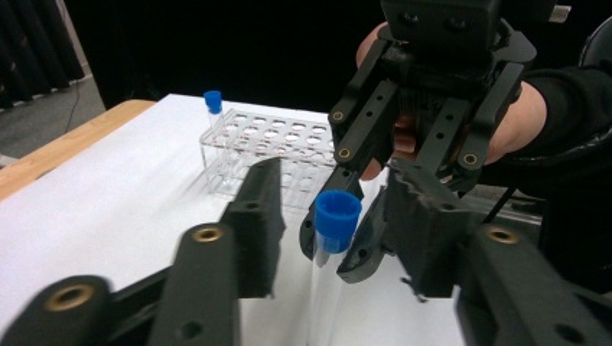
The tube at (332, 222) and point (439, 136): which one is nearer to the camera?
the tube at (332, 222)
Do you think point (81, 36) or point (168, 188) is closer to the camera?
point (168, 188)
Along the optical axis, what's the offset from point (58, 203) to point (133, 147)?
around 3.8 in
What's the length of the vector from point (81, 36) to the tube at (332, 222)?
around 58.9 in
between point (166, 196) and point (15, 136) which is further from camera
point (15, 136)
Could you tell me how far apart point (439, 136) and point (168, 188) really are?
around 12.7 in
